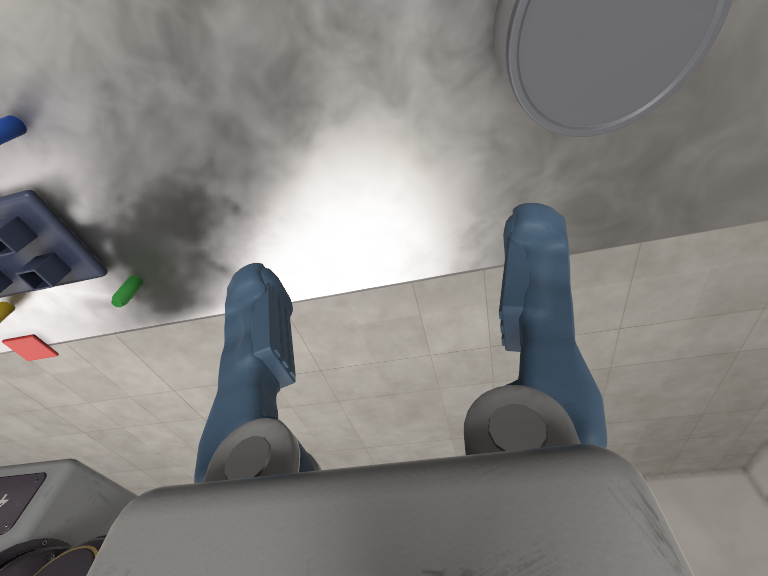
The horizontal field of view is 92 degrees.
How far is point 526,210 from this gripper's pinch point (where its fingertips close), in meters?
0.045

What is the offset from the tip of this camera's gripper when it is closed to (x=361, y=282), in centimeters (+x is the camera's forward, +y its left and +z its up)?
(35.8, 3.1, -0.2)

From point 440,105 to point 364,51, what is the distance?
0.080 m

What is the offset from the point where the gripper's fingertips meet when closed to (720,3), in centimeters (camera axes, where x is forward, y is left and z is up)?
(9.6, -19.7, 15.9)

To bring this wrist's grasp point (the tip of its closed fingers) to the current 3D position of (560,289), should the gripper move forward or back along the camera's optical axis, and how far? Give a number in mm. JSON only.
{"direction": "back", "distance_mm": 38}

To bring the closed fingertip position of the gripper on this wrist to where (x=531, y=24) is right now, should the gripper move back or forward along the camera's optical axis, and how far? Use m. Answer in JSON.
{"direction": "forward", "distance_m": 0.105}

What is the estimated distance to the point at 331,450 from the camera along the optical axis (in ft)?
8.535

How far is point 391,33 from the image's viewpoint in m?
0.305

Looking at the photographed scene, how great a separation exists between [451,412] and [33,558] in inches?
84.09

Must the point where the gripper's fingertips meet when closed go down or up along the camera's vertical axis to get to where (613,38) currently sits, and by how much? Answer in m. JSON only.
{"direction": "up", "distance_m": 0.147}

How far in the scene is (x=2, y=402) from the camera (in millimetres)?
2267

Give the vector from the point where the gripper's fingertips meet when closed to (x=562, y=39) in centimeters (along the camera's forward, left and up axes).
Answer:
(11.0, -11.0, 14.7)

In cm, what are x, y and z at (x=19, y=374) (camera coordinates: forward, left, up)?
(207.4, 204.1, -48.4)

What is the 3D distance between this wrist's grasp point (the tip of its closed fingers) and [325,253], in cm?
33.8

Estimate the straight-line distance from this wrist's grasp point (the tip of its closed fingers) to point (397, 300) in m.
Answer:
1.535

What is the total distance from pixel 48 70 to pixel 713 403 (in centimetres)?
297.8

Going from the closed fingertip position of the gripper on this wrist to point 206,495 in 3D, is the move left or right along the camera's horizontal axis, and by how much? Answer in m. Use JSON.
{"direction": "left", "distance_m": 0.026}

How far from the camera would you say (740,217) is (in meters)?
0.410

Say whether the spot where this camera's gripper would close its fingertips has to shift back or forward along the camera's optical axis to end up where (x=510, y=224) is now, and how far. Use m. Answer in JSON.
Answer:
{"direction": "back", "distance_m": 0.019}

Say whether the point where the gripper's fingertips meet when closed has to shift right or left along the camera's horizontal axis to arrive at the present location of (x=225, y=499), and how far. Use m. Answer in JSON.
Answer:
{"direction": "left", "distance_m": 0.023}
